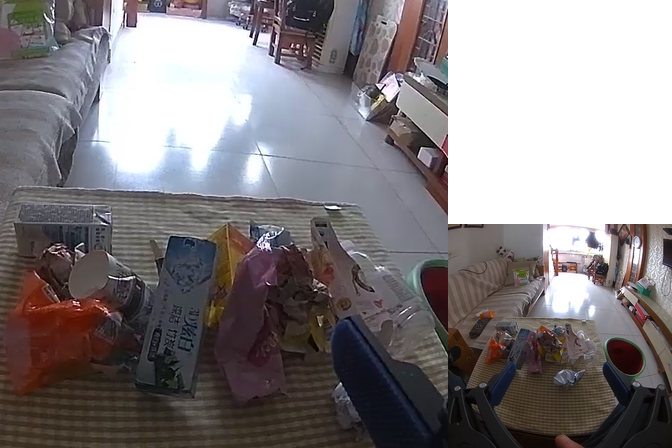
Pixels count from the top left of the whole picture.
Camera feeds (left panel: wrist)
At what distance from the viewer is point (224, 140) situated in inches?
71.44

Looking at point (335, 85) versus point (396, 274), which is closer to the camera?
point (396, 274)

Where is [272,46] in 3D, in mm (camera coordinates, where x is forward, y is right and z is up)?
(3196, 433, 1443)

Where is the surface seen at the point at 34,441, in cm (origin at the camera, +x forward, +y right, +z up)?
(28.3, -14.9, -18.3)

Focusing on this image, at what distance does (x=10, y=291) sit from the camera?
1.318ft

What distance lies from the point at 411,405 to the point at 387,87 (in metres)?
2.631

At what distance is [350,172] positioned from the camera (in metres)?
1.778

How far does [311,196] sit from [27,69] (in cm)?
110.3

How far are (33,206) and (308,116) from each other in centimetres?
202.2

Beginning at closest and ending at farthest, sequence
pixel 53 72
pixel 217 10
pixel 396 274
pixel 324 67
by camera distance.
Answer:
pixel 396 274 < pixel 53 72 < pixel 324 67 < pixel 217 10

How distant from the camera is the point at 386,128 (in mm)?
2342

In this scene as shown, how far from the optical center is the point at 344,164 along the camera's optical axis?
183.3 centimetres

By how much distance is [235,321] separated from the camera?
0.357m

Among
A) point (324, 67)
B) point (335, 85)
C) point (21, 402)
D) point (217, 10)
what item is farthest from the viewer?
point (217, 10)

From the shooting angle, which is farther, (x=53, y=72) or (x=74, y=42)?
(x=74, y=42)

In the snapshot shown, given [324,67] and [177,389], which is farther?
[324,67]

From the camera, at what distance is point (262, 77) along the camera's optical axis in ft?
8.785

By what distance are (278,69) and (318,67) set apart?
15.96 inches

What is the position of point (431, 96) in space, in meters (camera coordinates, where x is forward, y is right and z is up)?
(1.699, 0.983, 0.570)

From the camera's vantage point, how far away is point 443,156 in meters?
1.662

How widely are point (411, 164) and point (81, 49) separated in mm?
1660

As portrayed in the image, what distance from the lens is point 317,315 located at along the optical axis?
40.2 centimetres

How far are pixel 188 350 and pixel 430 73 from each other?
193.5 cm
